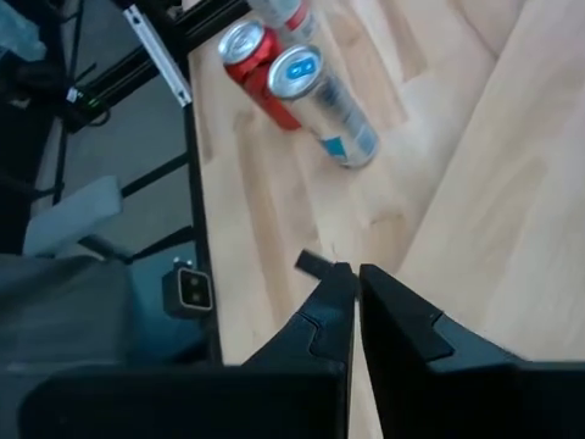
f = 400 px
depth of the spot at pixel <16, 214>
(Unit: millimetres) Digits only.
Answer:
2462
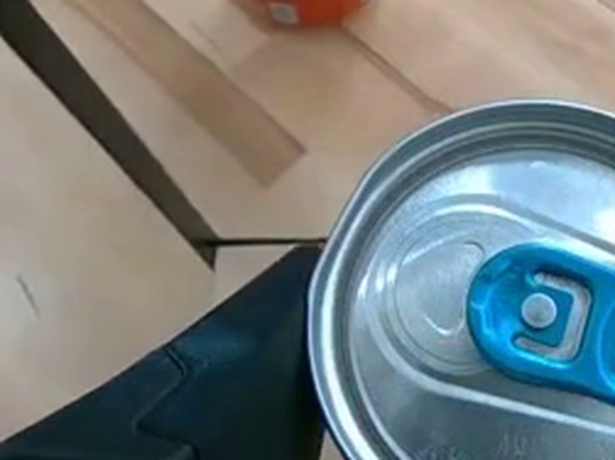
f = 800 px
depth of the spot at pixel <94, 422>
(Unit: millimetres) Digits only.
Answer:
68
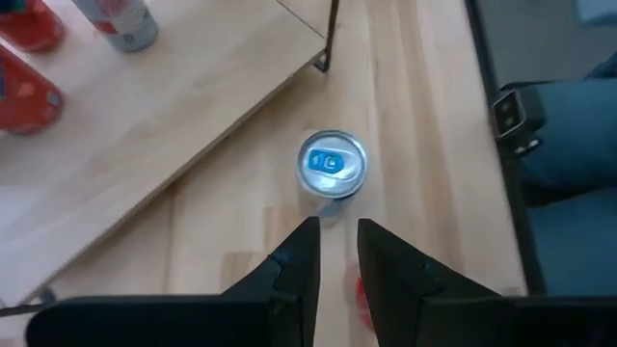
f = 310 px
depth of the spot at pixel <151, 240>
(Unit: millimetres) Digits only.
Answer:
334
